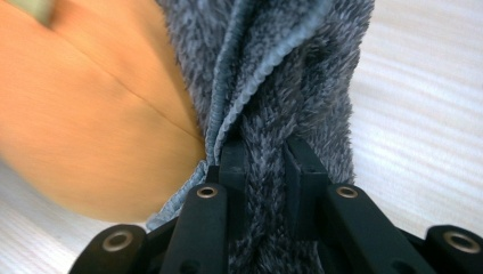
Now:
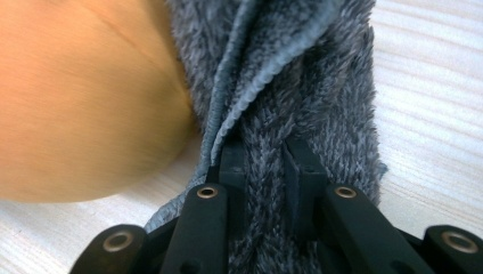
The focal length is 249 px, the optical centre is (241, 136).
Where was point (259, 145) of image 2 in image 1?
moved
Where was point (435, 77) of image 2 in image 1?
[418, 122]
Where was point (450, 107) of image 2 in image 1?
[429, 148]
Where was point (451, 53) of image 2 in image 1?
[430, 103]
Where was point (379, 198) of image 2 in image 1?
hidden
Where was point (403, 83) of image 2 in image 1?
[392, 126]
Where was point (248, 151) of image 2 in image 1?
on the gripper
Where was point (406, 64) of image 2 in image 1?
[394, 110]
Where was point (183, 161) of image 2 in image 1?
hidden
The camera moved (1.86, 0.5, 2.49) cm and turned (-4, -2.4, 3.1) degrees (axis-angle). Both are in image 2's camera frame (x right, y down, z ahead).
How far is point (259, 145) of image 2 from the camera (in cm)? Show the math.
Match in image 1: it moved, so can't triangulate
Depth ≈ 8.8 cm
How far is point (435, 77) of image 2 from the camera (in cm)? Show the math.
Match in image 1: (418, 122)
Lens distortion: small
Without the rotation = (418, 122) rotated by (4, 2.4, -3.1) degrees = (434, 93)
Shift in y = 93 − 77 = 16 px
Pixels from centre = 93 − 136 = -43 px
Depth = (focal length × move down − pixels from centre × move ahead) ÷ shift = (249 × 0.5 − (-43) × 2.49) ÷ 16 = (124.5 − (-107.07)) ÷ 16 = 231.57 ÷ 16 = 14.5 cm
